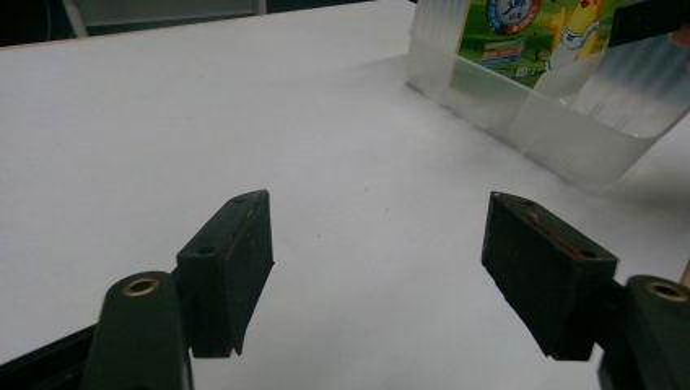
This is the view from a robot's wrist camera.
### Depth of the spot at column 83, row 49 from the viewer in millimeters? Roughly is fine.
344

### Determine whether the spot at column 329, row 70 is positioned at a distance of less than 700 millimetres from the camera.
yes

### between the spot at column 72, row 90 and the spot at column 100, row 200 which is further from camera
spot at column 72, row 90

### I want to know how far the spot at column 329, row 70 is from the spot at column 404, row 31. (in millimeters) Roughly is fine.
174

### is the spot at column 490, row 311 further away than 98 millimetres from cam
yes

### Checking: how far is the spot at column 404, row 31 from my camera right now in millimeters? Roughly is fine.
484

### If you measured straight from the spot at column 100, row 200 to the spot at column 83, row 49 with a ruler, what would you get in millimeters? Roughly is fine.
226

### In this picture, how far from the camera is the spot at column 49, row 169 in millimeters? Roughly is fine.
224

